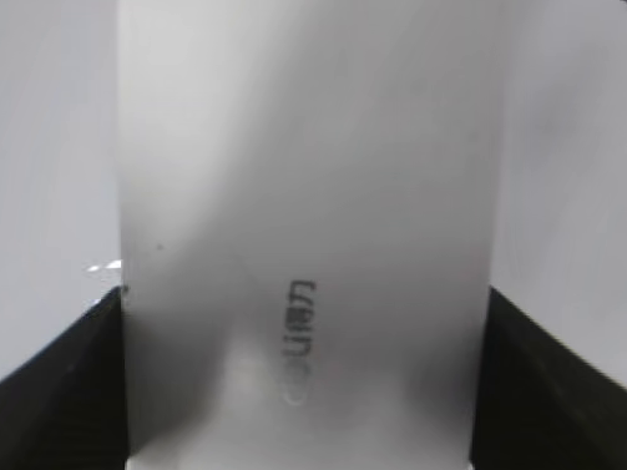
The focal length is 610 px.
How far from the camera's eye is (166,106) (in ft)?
0.32

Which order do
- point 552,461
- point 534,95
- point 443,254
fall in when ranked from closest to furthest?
point 552,461 → point 443,254 → point 534,95

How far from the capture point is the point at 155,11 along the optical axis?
3.68 inches

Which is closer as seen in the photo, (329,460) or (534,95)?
(329,460)

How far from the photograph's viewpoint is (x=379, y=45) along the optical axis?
93mm

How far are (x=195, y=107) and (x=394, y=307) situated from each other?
4.6 cm

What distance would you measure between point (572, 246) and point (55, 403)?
20.8 centimetres

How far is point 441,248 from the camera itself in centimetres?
10.1

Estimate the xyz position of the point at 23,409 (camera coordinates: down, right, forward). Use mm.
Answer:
(22, -37, 79)

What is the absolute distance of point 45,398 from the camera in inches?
3.19

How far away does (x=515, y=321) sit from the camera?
3.94 inches

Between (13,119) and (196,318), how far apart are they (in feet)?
0.49

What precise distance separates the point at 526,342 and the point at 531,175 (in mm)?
152

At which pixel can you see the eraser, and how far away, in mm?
[308,207], 98 mm

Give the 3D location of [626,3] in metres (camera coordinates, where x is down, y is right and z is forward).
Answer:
(-0.086, 0.116, 0.225)

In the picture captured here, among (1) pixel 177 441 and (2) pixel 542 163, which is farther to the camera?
(2) pixel 542 163

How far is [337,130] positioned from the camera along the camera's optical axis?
9.6 cm

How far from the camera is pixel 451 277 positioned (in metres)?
0.10
